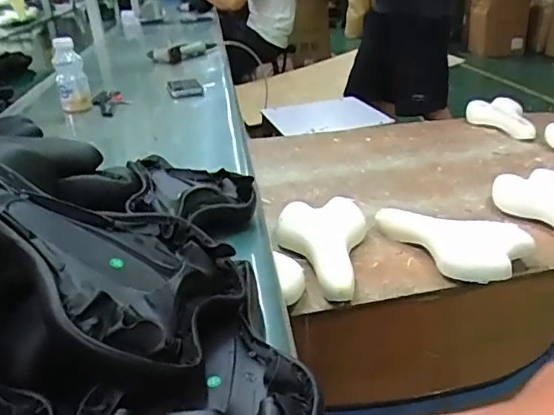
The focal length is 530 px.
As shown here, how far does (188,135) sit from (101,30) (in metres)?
1.25

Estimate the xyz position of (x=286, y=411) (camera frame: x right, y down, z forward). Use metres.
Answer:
(0.006, 0.126, 0.326)

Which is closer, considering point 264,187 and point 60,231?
point 60,231

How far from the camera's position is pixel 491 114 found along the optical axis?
5.124 ft

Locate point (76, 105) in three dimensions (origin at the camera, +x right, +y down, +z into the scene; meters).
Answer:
(-0.463, -0.237, 1.256)

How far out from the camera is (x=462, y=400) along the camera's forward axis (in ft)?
3.14

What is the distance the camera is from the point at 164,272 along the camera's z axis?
41.6 centimetres

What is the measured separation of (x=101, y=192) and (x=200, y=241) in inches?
6.86

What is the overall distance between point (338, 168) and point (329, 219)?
38.3cm

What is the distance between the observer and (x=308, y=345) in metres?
0.92

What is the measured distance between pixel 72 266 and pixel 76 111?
98.1cm

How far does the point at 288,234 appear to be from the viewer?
0.90 metres

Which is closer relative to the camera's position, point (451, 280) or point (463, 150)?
point (451, 280)

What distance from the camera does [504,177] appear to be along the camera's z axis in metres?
1.04

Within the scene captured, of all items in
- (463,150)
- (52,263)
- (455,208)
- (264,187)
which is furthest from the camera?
(463,150)

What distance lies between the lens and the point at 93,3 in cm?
229.7

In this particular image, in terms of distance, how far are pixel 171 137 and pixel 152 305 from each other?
1.12 metres

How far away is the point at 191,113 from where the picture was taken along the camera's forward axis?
133.6cm

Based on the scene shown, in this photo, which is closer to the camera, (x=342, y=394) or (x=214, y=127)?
(x=342, y=394)

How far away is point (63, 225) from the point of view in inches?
16.31

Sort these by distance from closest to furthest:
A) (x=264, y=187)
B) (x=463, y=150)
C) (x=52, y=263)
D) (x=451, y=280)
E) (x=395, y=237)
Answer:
(x=52, y=263) → (x=451, y=280) → (x=395, y=237) → (x=264, y=187) → (x=463, y=150)

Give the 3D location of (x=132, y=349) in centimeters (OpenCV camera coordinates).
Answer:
(-9.3, 9.2, 34.8)

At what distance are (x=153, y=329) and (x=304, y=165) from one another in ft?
3.27
